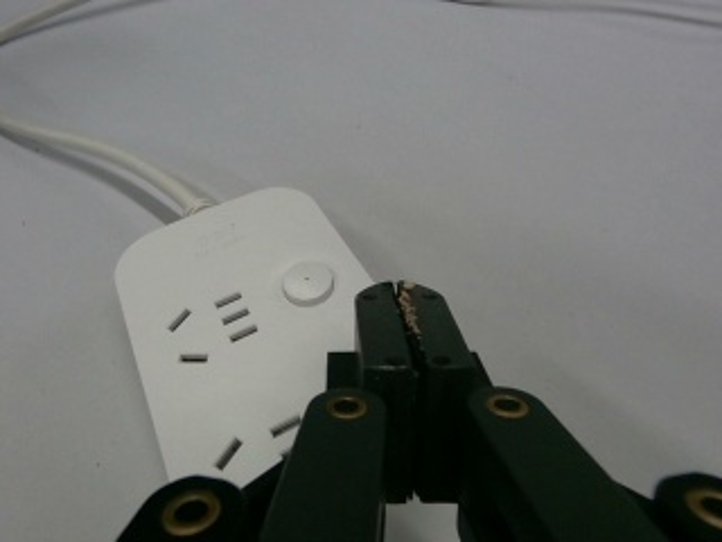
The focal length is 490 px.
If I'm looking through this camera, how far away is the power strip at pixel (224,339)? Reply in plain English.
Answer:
13.0 centimetres from the camera.
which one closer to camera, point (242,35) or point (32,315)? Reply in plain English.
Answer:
I'd say point (32,315).
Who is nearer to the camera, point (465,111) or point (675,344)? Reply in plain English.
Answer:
Point (675,344).
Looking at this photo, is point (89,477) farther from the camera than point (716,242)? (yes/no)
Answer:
No.
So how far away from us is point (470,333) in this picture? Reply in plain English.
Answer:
Depth: 16.4 centimetres.
